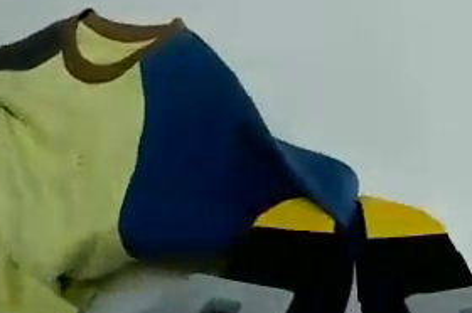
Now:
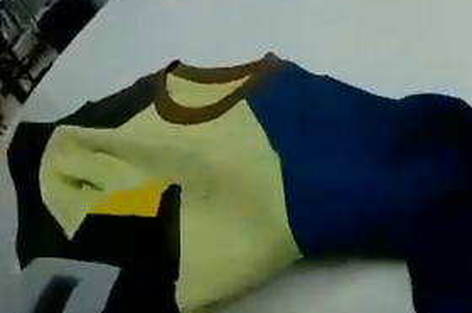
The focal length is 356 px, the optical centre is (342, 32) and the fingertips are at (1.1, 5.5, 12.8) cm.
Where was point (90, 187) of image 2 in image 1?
out of view
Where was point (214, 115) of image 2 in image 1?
[111, 76]
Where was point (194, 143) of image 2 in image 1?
[82, 105]
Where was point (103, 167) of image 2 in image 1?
[4, 119]
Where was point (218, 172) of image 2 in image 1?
[95, 139]
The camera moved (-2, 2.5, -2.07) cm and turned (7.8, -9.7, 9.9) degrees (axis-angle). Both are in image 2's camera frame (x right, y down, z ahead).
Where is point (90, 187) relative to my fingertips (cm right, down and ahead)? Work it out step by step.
In image 1: out of view, so can't triangulate
Estimated depth ~ 22.6 cm
Right of the camera ~ -21.6 cm
Down from the camera ~ 13.3 cm
Offset = (right, down, depth) - fingertips = (-21.6, 13.3, 22.6) - (1.1, 5.5, 12.8) = (-22.7, 7.8, 9.8) cm
Between the fingers? no
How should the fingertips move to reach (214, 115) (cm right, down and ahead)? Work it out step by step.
In image 1: (111, 76)
Lens distortion: too large to triangulate
Estimated depth ~ 26.1 cm
Right of the camera ~ -10.0 cm
Down from the camera ~ 6.5 cm
Offset = (right, down, depth) - fingertips = (-10.0, 6.5, 26.1) - (1.1, 5.5, 12.8) = (-11.1, 1.0, 13.3) cm
Between the fingers? no
